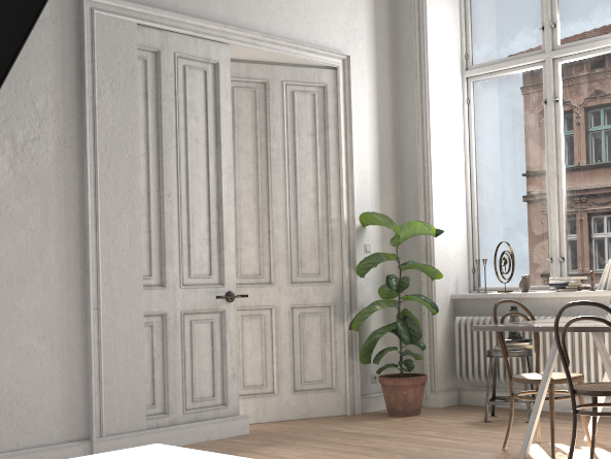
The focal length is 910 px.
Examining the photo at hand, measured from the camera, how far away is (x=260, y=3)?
6.97m

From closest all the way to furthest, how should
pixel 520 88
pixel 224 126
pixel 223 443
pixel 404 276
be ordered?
pixel 223 443 → pixel 224 126 → pixel 404 276 → pixel 520 88

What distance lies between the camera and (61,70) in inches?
230

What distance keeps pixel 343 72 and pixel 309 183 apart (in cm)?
96

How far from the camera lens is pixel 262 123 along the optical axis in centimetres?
727

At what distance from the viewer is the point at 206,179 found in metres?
6.58

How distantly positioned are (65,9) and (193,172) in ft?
4.40

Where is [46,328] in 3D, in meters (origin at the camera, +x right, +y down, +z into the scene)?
(-1.55, 0.60, 5.65)

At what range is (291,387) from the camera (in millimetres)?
7178

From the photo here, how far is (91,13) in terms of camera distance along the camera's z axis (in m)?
6.00

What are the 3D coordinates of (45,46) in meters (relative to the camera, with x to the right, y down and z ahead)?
(-1.57, -1.11, 5.78)

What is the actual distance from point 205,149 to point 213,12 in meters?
0.98

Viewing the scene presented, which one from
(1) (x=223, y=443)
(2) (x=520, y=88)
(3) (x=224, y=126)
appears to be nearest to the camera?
(1) (x=223, y=443)

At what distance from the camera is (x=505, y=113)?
25.3ft

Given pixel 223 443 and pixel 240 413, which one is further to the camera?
pixel 240 413

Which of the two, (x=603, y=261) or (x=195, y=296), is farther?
(x=603, y=261)

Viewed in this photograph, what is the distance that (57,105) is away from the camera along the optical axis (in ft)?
19.0

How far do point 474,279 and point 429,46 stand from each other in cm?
203

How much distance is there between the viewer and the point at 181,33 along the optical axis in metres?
6.52

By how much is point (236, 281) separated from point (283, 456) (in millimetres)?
1842

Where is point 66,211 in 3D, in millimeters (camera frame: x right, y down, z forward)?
(-1460, -104, 5791)

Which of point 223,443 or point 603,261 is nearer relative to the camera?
point 223,443

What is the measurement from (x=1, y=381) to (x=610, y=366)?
3526mm
